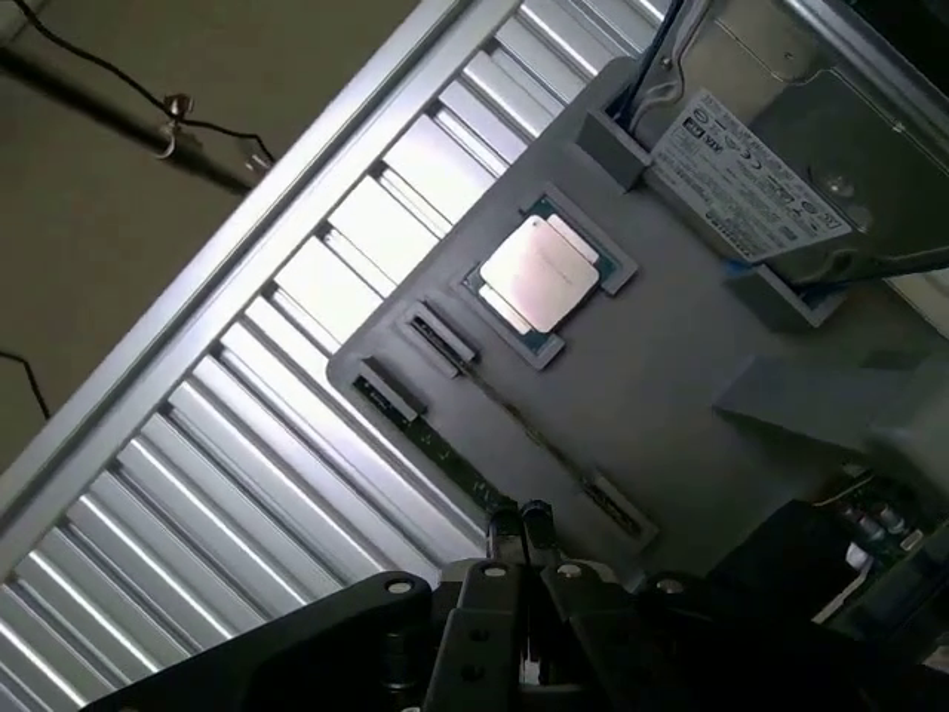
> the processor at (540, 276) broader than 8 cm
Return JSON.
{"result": false}
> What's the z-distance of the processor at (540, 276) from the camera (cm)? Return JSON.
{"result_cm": 25.5}
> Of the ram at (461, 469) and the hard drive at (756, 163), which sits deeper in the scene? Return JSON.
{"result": "ram"}
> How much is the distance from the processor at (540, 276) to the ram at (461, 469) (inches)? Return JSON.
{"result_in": 3.6}
